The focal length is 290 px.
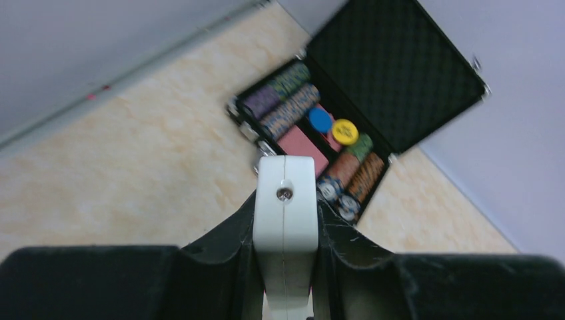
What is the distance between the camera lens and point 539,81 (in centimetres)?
53.9

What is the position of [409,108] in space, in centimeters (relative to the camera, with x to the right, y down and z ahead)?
(24.0, -10.2, 56.4)

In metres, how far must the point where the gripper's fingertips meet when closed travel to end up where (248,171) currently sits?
0.326

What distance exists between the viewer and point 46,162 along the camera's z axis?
1.119 feet

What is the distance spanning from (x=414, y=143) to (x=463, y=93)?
12.6 cm

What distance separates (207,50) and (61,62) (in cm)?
22.9

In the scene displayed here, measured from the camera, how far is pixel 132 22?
1.316 feet

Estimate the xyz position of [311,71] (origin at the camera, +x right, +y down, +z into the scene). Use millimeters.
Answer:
(49, -180, 581)

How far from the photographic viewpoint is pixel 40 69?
0.335m

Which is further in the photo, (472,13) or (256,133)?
(472,13)

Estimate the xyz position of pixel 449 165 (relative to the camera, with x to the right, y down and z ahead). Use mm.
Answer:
(428, 15, 755)

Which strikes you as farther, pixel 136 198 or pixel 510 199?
pixel 510 199

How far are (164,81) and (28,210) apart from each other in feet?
0.809

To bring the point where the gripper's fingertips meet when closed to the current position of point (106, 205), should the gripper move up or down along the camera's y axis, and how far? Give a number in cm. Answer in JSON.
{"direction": "down", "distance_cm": 3.6}

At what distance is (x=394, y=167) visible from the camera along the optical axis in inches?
25.77

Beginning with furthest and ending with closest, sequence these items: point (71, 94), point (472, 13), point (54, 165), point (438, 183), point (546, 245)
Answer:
point (546, 245), point (438, 183), point (472, 13), point (71, 94), point (54, 165)

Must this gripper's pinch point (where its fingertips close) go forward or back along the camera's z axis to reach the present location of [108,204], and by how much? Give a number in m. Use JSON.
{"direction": "forward", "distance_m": 0.207}

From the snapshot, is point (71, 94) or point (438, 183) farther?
point (438, 183)

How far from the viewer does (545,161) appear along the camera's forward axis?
2.053ft

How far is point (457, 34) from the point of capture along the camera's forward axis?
558mm

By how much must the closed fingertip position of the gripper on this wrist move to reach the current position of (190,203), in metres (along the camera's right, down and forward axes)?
(-0.136, 0.041, 0.256)

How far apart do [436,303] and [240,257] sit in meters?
0.051

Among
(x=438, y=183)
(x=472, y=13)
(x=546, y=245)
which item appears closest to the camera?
(x=472, y=13)

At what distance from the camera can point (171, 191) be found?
1.309 feet

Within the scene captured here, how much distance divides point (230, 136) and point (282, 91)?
124mm

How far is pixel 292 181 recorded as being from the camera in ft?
0.311

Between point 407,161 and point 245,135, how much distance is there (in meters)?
0.411
